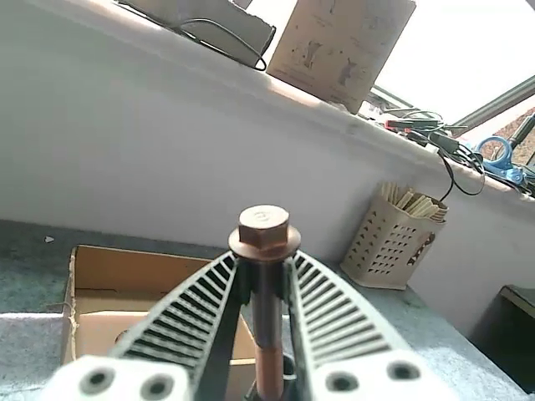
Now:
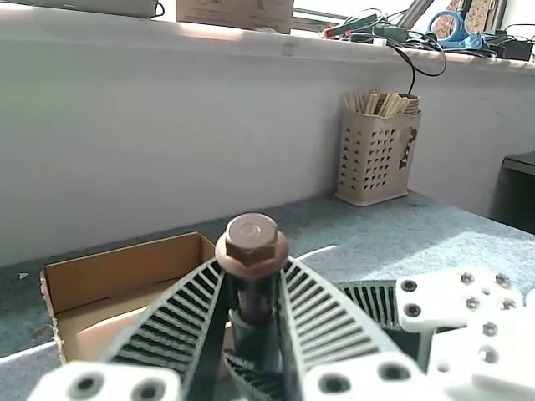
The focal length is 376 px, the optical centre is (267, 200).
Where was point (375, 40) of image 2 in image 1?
[429, 145]
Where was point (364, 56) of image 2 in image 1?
[414, 156]
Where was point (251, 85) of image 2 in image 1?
[307, 146]
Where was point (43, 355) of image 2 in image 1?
[46, 324]
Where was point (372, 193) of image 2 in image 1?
[374, 277]
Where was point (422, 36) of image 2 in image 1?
[470, 153]
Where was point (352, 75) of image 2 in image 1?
[396, 167]
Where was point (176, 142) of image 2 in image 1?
[224, 170]
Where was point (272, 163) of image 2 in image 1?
[296, 216]
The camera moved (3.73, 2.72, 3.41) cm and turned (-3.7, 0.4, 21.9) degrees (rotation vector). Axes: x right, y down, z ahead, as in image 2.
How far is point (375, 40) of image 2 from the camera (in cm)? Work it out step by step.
Same point in image 1: (429, 145)
Lens distortion: small
Corrected for the turn = (429, 145) rotated by (3.7, -0.4, -21.9) degrees = (391, 64)
Disparity in y = 64 − 40 = 24 px
Pixels from centre = 64 − 200 = -136 px
Depth = (focal length × move down − pixels from centre × move ahead) / disparity = (376 × 2.72 − (-136) × 3.41) / 24 = (1022.72 − (-463.76)) / 24 = 1486.48 / 24 = 61.9 cm
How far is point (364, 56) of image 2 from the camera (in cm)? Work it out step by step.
Same point in image 1: (414, 156)
Lens distortion: small
Corrected for the turn = (414, 156) rotated by (3.7, -0.4, -21.9) degrees = (381, 80)
Disparity in y = 80 − 56 = 24 px
Pixels from centre = 80 − 200 = -120 px
Depth = (focal length × move down − pixels from centre × move ahead) / disparity = (376 × 2.72 − (-120) × 3.41) / 24 = (1022.72 − (-409.2)) / 24 = 1431.92 / 24 = 59.7 cm
